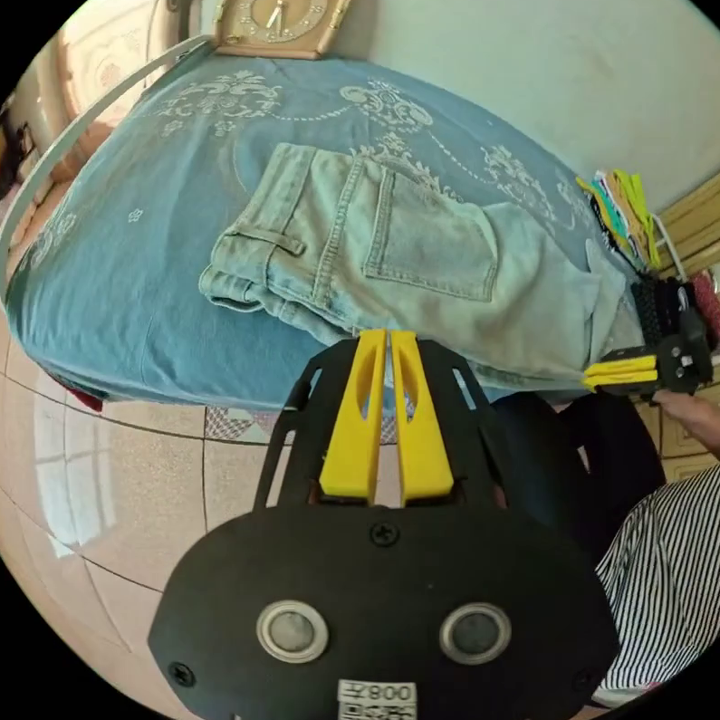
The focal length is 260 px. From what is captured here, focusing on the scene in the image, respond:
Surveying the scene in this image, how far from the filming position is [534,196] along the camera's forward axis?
2.692ft

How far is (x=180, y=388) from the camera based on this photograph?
1.283 feet

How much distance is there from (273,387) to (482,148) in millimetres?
1224

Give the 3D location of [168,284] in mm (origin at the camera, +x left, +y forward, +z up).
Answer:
(353, 382, 129)

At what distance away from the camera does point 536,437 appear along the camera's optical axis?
0.521 meters

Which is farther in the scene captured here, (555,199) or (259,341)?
(555,199)

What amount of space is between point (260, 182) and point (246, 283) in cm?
28.0

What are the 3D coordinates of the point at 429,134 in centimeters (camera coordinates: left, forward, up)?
(-24.7, 70.9, 85.5)

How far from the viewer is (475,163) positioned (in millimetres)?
743

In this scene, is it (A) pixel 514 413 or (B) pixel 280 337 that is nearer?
(B) pixel 280 337

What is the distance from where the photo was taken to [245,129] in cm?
50.3

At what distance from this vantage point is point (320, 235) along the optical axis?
1.472 feet

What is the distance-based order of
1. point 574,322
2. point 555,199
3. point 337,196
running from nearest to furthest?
1. point 337,196
2. point 574,322
3. point 555,199

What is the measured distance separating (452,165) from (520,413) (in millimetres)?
839

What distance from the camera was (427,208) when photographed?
53.7 centimetres

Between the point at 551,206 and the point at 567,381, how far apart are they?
878 millimetres

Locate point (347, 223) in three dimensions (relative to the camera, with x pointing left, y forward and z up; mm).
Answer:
(30, 472, 275)

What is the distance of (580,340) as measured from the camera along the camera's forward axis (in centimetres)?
64.0

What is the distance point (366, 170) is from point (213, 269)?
405 millimetres

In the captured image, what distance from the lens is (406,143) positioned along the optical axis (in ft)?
2.159

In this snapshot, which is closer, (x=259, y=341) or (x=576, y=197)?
(x=259, y=341)

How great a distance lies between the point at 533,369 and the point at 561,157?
1.895 meters

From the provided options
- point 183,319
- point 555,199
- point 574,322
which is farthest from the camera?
point 555,199
